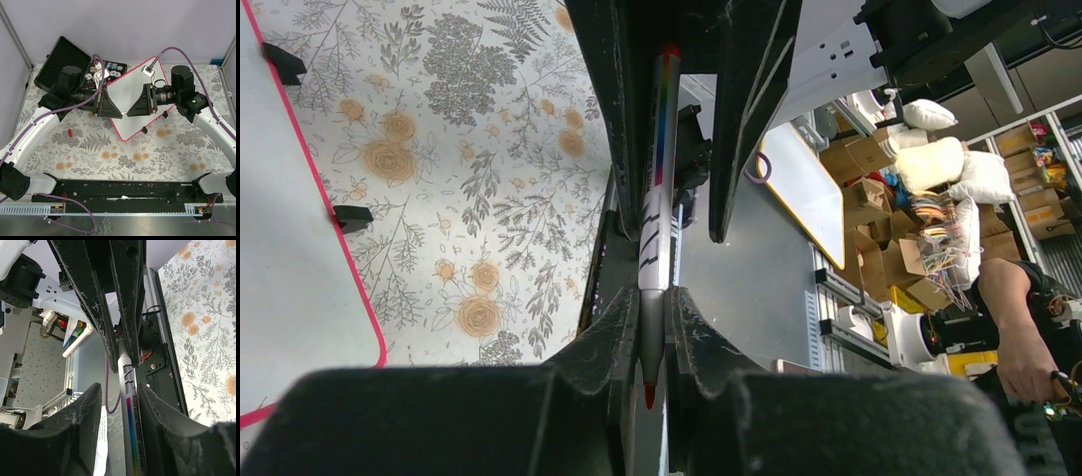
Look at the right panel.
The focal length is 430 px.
Measure the gap from the fingertips to the marker at x=656, y=200. Use m. Round it.
Answer:
0.03 meters
